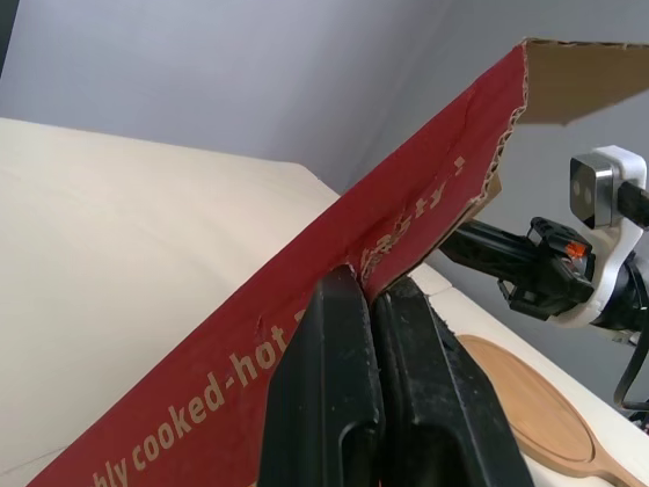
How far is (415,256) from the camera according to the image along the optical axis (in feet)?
0.26

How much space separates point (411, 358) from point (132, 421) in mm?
105

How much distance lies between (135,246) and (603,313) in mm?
382

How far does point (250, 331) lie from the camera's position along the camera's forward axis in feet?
0.39

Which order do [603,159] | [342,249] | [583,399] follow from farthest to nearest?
[583,399] > [603,159] > [342,249]

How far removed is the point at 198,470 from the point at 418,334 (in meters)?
0.08

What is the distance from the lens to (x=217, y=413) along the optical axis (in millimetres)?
119

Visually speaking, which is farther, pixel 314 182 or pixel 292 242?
pixel 314 182

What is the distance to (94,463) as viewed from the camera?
14.3 cm

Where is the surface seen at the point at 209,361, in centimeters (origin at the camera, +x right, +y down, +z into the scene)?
(-3.1, 3.2, 12.2)

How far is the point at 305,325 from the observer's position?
2.74 inches

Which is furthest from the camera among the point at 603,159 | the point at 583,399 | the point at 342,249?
the point at 583,399

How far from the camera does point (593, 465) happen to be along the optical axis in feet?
1.61

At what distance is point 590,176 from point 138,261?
1.177 ft

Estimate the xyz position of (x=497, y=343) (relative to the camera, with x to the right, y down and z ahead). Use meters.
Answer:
(0.263, 0.153, 0.695)

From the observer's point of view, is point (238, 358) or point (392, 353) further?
point (238, 358)

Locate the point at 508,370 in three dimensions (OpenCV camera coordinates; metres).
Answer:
(0.240, 0.166, 0.596)

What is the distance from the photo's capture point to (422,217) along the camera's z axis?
89mm

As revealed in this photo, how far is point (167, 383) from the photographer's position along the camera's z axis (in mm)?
129

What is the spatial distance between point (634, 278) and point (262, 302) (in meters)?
0.26

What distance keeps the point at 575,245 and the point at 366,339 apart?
0.26 metres

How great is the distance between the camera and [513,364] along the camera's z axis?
2.029 feet
